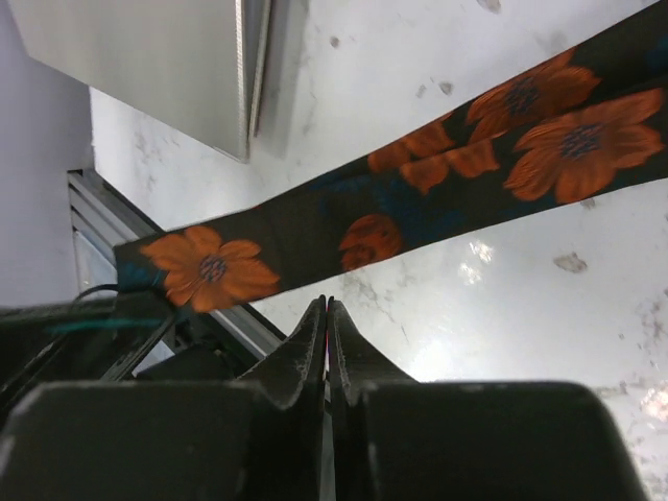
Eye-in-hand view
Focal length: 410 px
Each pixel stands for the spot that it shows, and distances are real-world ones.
**Question:** How far does point (282, 235) sit from point (647, 37)? Round it. Write numbers in words.
**Answer:** Thirteen centimetres.

**Question:** What's the range from the camera to point (238, 244)? Round it. Write numbers in words.
**Answer:** Fourteen centimetres.

**Question:** What's the depth to point (31, 287)? Round it. Write numbers in words.
**Answer:** Fifty-one centimetres.

